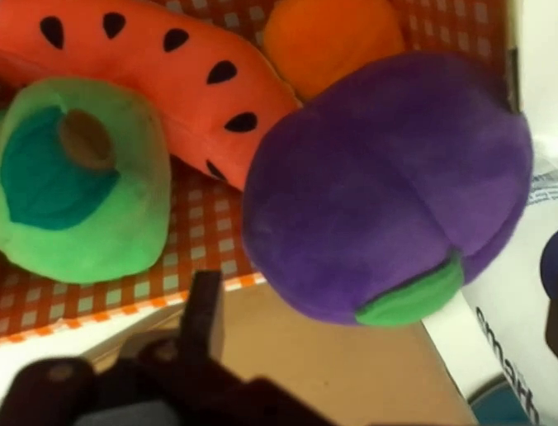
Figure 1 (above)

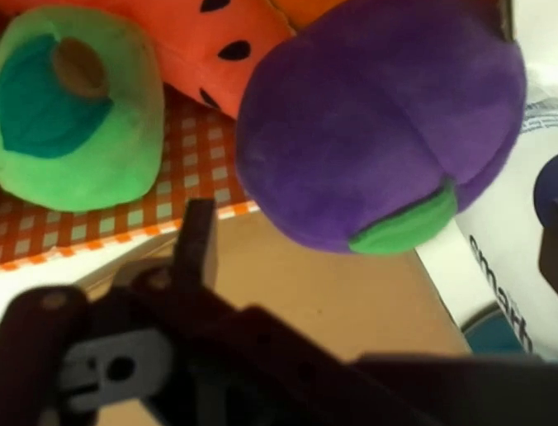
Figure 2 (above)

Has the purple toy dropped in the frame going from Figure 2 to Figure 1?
Yes.

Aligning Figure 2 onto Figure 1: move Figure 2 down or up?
Down.

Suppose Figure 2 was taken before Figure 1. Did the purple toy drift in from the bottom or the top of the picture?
The top.

